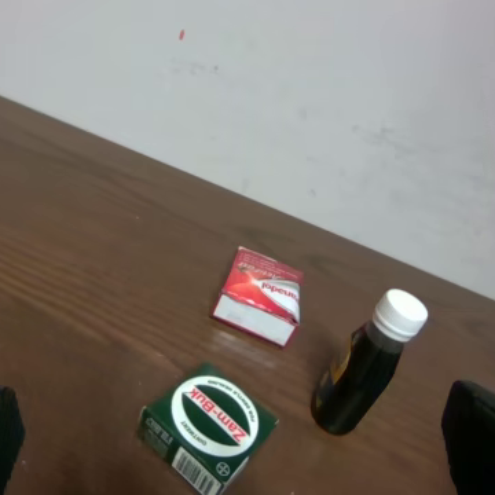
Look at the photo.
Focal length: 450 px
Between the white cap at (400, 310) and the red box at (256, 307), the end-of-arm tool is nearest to the white cap.
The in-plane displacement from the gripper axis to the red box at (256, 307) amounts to 2.7 cm right and 13.2 cm down.
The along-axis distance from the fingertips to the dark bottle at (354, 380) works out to 15.9 cm.
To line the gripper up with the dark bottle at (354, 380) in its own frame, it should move 8.8 cm right and 13.9 cm down.
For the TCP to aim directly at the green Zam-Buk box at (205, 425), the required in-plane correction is 1.0 cm left and 13.3 cm down.
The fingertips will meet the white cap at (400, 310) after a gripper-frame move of 11.1 cm right, 8.4 cm down and 16.2 cm forward.
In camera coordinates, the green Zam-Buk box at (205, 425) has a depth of 25.8 cm.
